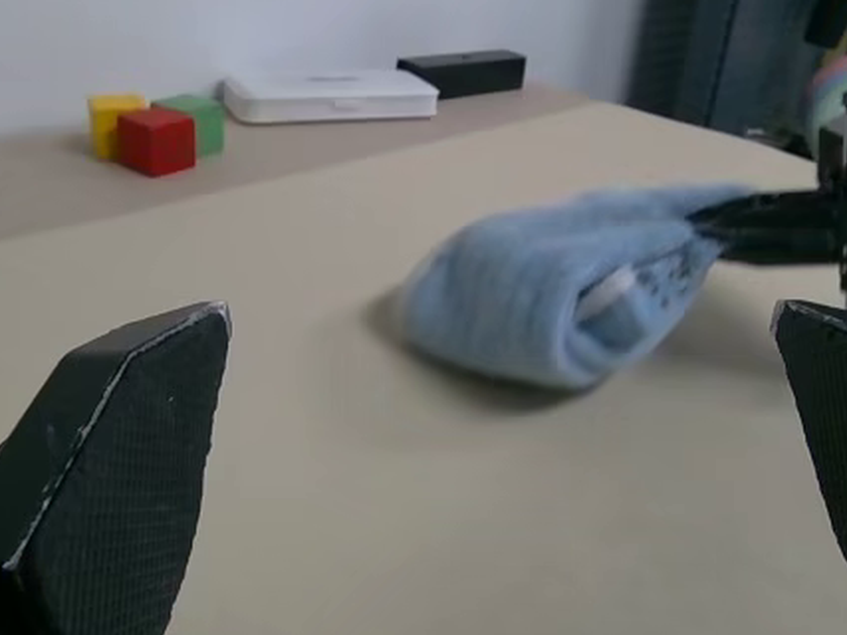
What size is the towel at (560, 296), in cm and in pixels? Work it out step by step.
True span ≈ 14.0 cm
Edge pixels: (403, 334), (714, 260)
Span in the image = √((714 - 403)² + (334 - 260)²) = 320 px
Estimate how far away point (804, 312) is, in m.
0.09
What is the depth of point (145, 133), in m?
0.54
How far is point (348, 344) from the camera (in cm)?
36.8
